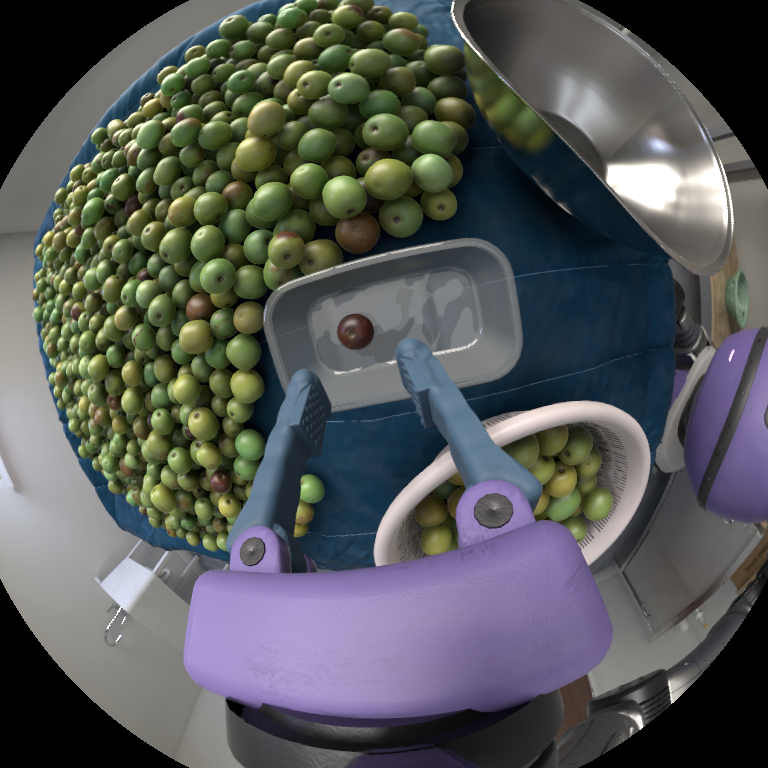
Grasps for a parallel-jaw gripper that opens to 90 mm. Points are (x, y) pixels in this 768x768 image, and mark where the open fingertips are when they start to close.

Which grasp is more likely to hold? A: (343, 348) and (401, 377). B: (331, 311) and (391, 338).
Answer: B

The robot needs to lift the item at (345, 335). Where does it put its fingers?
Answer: [[341, 303], [376, 353]]

